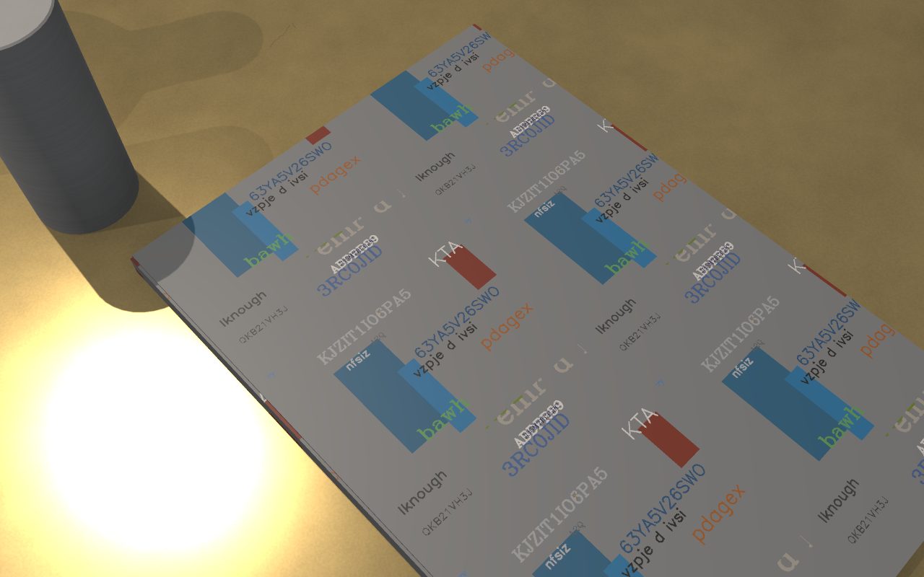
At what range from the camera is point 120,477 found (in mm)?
287

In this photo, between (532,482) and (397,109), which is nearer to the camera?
(532,482)

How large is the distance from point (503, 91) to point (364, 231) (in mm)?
83

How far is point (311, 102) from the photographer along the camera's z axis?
369 mm

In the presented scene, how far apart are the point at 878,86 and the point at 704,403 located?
6.76 inches

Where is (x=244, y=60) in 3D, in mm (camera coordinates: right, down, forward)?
(-89, -93, 381)

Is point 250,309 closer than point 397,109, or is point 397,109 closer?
point 250,309

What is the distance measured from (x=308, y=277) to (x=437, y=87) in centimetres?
9.7

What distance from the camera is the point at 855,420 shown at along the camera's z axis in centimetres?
29.0

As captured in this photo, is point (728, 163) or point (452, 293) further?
point (728, 163)

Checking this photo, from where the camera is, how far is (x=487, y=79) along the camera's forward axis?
36.4 centimetres

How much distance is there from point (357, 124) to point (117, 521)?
0.534 ft

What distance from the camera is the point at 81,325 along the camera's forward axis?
0.315m

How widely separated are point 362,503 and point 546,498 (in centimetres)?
5.4

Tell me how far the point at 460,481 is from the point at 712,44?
22.0 cm

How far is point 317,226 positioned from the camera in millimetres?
326

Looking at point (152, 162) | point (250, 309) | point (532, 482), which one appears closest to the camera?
point (532, 482)

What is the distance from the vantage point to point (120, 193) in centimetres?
33.1

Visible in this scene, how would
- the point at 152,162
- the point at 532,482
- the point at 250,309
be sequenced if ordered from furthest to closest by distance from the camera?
1. the point at 152,162
2. the point at 250,309
3. the point at 532,482

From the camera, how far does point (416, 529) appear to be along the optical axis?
27.0 cm

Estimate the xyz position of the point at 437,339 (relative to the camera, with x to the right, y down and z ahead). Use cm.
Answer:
(-0.8, 1.7, 30.3)

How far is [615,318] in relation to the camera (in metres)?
0.308

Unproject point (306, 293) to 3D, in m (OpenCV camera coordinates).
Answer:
(-0.052, 0.002, 0.312)
